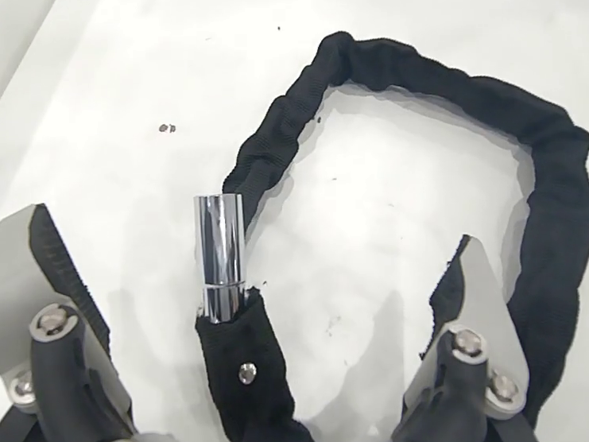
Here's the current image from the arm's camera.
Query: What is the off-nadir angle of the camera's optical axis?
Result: 26 deg
